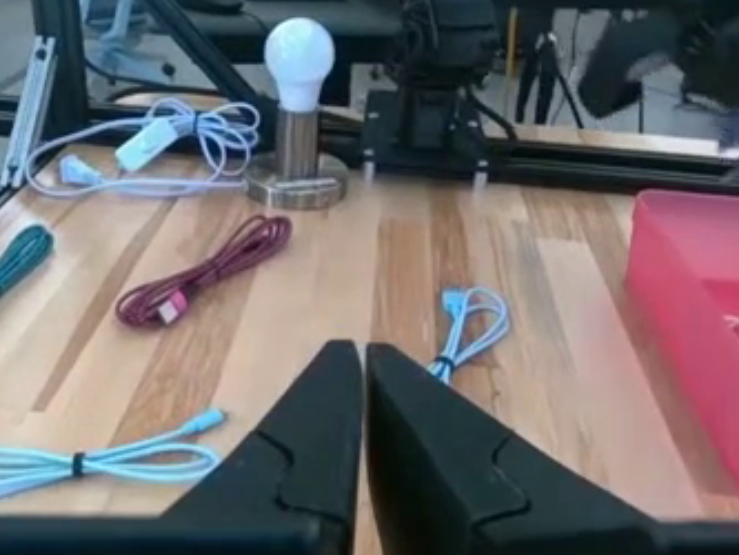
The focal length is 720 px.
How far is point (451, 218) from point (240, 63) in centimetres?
41.1

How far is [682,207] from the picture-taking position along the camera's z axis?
0.568 metres

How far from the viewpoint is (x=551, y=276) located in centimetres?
57.3

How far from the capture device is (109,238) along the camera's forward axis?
21.95 inches

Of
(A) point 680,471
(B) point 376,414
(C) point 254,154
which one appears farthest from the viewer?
(C) point 254,154

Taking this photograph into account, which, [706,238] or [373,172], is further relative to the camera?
[373,172]

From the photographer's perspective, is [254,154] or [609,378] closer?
[609,378]

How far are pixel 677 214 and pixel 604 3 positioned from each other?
23.40 inches

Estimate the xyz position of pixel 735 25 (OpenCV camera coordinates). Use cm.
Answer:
(19.3, -13.4, 39.8)

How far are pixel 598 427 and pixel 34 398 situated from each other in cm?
32.4

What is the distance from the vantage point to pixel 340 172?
0.670 metres

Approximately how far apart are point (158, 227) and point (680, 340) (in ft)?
1.277

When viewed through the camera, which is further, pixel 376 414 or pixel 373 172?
pixel 373 172

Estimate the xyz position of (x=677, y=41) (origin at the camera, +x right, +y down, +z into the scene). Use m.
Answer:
(0.169, -0.131, 0.412)

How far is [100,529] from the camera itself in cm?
3.5

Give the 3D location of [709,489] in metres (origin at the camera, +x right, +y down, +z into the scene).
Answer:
(0.176, 0.110, 0.401)

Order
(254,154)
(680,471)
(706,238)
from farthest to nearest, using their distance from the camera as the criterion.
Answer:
(254,154)
(706,238)
(680,471)

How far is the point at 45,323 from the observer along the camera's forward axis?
45.8 cm

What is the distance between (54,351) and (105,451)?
100 millimetres

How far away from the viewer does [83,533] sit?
35 mm

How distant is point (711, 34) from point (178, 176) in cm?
44.1

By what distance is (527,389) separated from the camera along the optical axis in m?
0.455

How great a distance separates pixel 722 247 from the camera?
578mm
